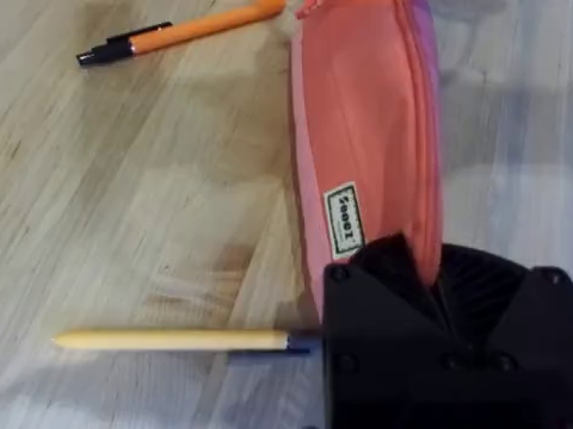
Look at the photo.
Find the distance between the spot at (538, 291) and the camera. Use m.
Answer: 0.121
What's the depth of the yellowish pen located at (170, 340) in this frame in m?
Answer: 0.223
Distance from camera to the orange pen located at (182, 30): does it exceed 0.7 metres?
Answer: No.
